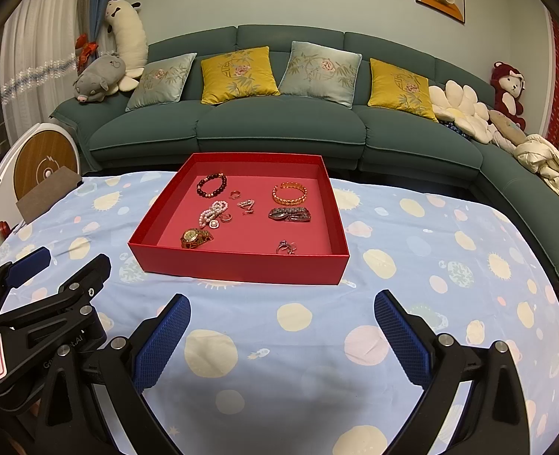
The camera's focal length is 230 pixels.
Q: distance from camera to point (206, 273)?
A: I'd say 235 millimeters.
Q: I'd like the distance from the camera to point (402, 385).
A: I'd estimate 152 millimeters.
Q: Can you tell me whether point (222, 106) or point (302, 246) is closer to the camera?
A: The closer one is point (302, 246).
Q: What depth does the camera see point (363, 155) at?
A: About 878 millimeters.
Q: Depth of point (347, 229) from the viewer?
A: 314 millimeters from the camera.
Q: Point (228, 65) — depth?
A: That's 1021 millimeters.
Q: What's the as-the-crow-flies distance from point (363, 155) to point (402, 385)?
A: Close to 883 millimeters.
